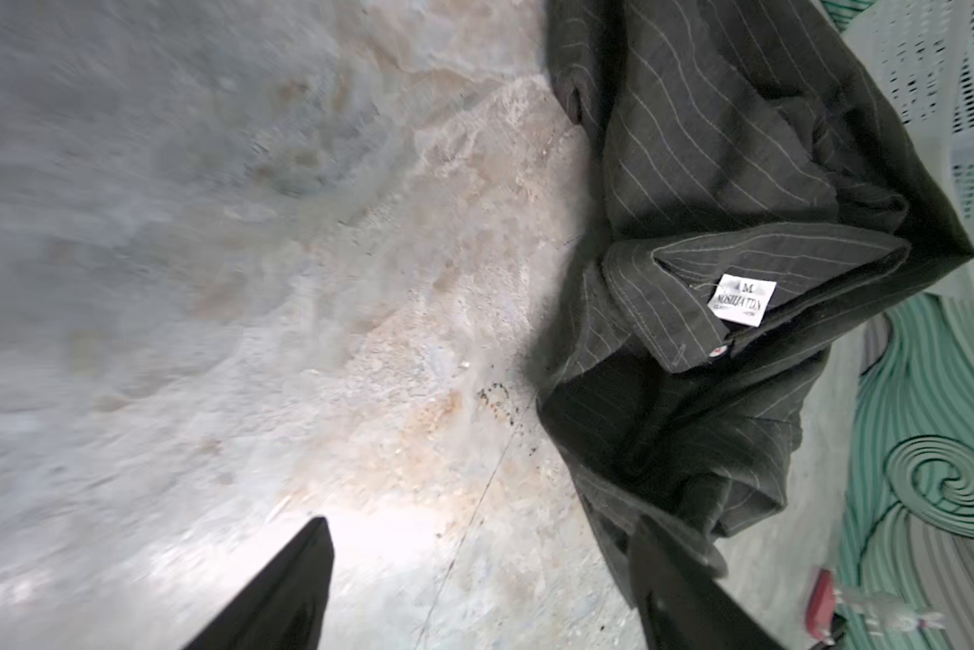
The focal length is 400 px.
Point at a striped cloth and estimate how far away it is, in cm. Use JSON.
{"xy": [765, 176], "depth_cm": 20.8}
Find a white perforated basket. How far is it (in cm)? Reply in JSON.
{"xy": [926, 39], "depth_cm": 37.3}
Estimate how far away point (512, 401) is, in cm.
22.7
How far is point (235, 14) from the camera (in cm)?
14.9
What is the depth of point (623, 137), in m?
0.208
